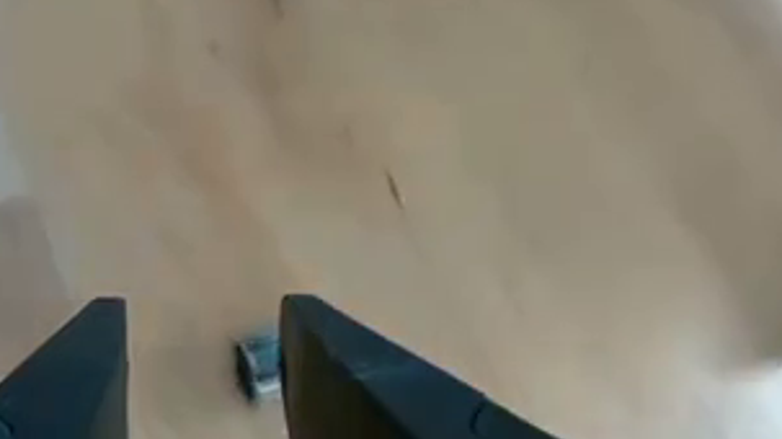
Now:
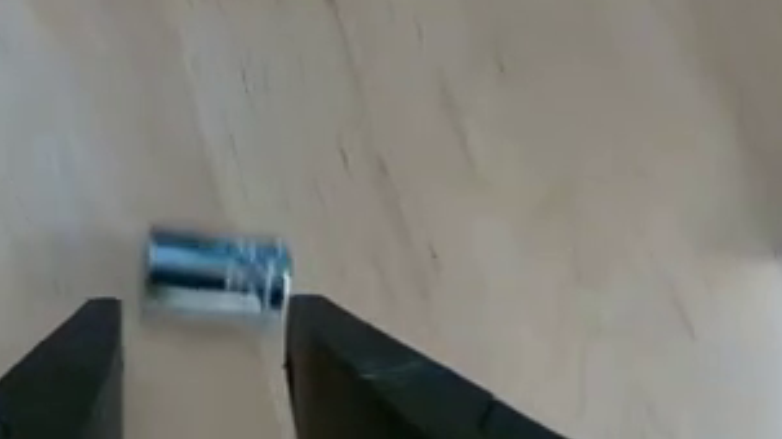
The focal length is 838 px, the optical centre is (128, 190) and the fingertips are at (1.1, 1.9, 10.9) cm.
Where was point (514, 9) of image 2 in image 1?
[530, 182]
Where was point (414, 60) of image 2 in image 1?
[467, 239]
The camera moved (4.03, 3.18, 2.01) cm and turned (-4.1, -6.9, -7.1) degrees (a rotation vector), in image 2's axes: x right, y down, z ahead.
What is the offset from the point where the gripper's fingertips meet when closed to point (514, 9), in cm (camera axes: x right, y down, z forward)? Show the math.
Same point in image 1: (530, 182)
Lens distortion: small
Without the rotation = (530, 182) rotated by (4.1, 6.9, 7.1) degrees = (664, 179)
Shift in y = 179 - 9 = 170 px
Pixels from centre = 179 - 190 = -11 px
Depth = (focal length · move down - pixels from centre · move ahead) / shift = (838 · 3.18 - (-11) · 2.01) / 170 = (2664.84 - (-22.11)) / 170 = 2686.95 / 170 = 15.8 cm
Right of the camera = (x - centre x) · depth / focal length = (514 - 128) · 15.8 / 838 = 7.3 cm
Down from the camera = (y - centre y) · depth / focal length = (9 - 190) · 15.8 / 838 = -3.4 cm
Offset = (right, down, depth) - fingertips = (7.3, -3.4, 15.8) - (1.1, 1.9, 10.9) = (6.2, -5.3, 4.9) cm
Between the fingers? no
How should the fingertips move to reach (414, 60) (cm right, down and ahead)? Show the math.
Same point in image 1: (467, 239)
Lens distortion: small
Without the rotation = (467, 239) rotated by (4.1, 6.9, 7.1) degrees = (584, 230)
Shift in x = 584 - 414 = 170 px
Pixels from centre = 584 - 128 = 456 px
Depth = (focal length · move right - pixels from centre · move ahead) / shift = (838 · 4.03 - 456 · 2.01) / 170 = (3377.14 - 916.56) / 170 = 2460.58 / 170 = 14.5 cm
Right of the camera = (x - centre x) · depth / focal length = (414 - 128) · 14.5 / 838 = 4.9 cm
Down from the camera = (y - centre y) · depth / focal length = (60 - 190) · 14.5 / 838 = -2.2 cm
Offset = (right, down, depth) - fingertips = (4.9, -2.2, 14.5) - (1.1, 1.9, 10.9) = (3.8, -4.1, 3.6) cm
Between the fingers? no
